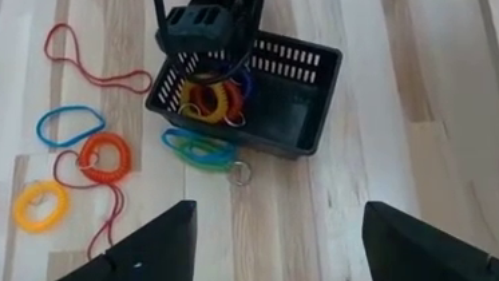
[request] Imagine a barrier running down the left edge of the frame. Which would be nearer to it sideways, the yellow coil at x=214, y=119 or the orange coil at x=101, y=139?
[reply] The orange coil.
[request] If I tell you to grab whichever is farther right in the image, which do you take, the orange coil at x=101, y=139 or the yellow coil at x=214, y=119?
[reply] The yellow coil.
